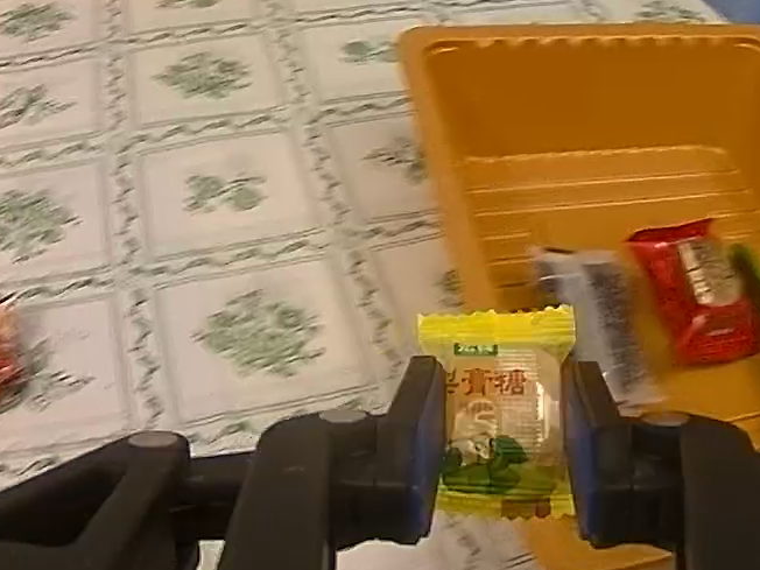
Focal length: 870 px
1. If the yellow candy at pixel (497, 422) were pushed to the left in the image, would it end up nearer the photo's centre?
yes
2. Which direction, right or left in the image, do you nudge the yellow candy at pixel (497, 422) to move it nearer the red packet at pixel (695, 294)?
right
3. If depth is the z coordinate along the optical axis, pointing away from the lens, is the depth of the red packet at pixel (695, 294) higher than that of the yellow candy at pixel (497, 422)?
yes
